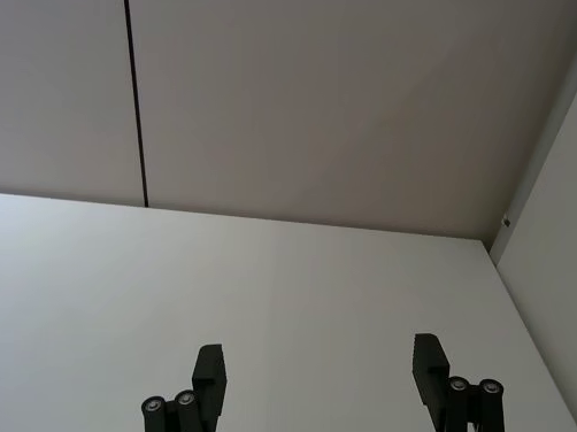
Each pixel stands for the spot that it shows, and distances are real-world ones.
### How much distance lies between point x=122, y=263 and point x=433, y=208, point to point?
35.4 cm

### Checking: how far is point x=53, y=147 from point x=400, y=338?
43.0 cm

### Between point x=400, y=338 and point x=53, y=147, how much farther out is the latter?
11.5 cm

